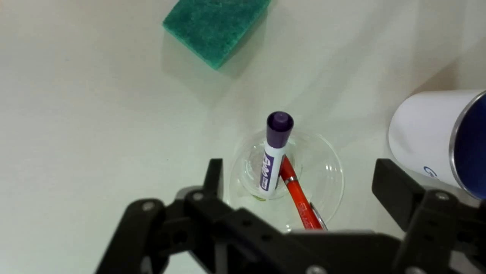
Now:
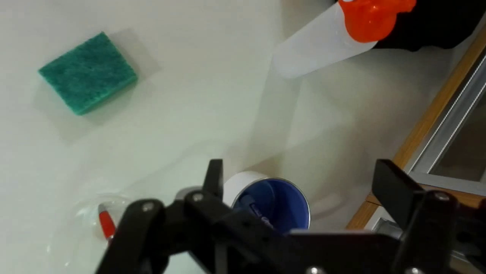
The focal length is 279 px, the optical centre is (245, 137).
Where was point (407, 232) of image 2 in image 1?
on the gripper
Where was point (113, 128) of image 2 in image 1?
[253, 76]
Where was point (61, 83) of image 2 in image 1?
[191, 33]
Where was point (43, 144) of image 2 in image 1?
[186, 113]
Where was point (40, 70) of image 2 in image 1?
[164, 23]
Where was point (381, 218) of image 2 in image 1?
out of view
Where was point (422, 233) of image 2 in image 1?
on the gripper
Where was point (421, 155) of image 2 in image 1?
out of view
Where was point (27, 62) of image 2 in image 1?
[142, 19]
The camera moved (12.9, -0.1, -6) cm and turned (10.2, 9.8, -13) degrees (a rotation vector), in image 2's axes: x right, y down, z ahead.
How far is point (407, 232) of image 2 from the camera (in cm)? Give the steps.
In image 1: it moves with the camera, so can't triangulate
Depth by eye ≈ 8.7 cm
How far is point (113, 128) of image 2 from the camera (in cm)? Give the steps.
In image 1: (253, 76)
Lens distortion: small
Without the rotation = (253, 76) rotated by (-10.2, -9.8, 13) degrees = (213, 124)
Shift in x = 213 - 113 = 100 px
Pixels from centre = 213 - 245 = -32 px
Depth = (focal length × move right - pixels from centre × move ahead) / shift = (279 × 12.9 - (-32) × (-6)) / 100 = (3599.1 - 192) / 100 = 3407.1 / 100 = 34.1 cm
